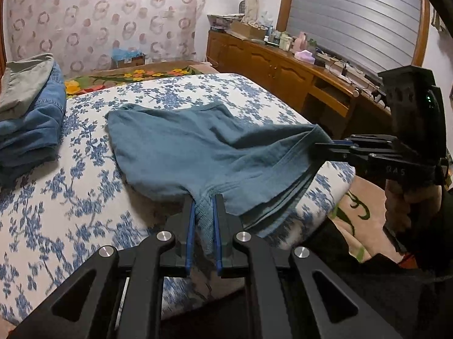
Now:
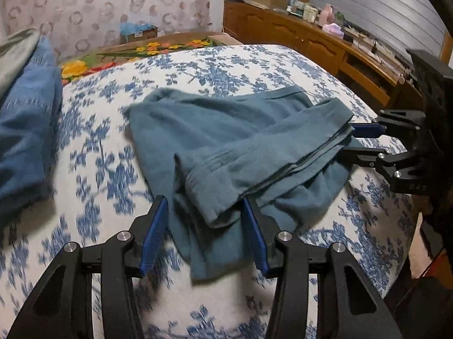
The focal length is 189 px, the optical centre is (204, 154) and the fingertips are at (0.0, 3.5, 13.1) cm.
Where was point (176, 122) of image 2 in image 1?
[132, 121]
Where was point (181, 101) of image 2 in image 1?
[138, 111]
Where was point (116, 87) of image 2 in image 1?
[103, 103]
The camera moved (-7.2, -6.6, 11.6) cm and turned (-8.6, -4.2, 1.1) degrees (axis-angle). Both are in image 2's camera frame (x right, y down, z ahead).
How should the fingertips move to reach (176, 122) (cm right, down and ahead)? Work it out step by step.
Same point in image 1: (132, 121)
Lens distortion: too large to triangulate
Depth by eye ≈ 16.8 cm
Right of the camera = (x − centre x) × depth ÷ focal length = (176 − 204) × 16.8 ÷ 189 = -2.5 cm
Down from the camera = (y − centre y) × depth ÷ focal length = (122 − 154) × 16.8 ÷ 189 = -2.8 cm
From the fingertips = (right, down, depth) − fingertips = (-2.5, -2.8, 16.8) − (0.0, 3.5, 13.1) = (-2.5, -6.3, 3.7) cm
Is that point where the fingertips would close? no
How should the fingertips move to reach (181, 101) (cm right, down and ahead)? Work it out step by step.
Same point in image 1: (138, 111)
Lens distortion: too large to triangulate
Depth by eye ≈ 18.9 cm
Right of the camera ≈ -2.4 cm
Down from the camera ≈ -5.5 cm
From the fingertips = (right, down, depth) − fingertips = (-2.4, -5.5, 18.9) − (0.0, 3.5, 13.1) = (-2.4, -9.0, 5.8) cm
Is that point where the fingertips would close? no
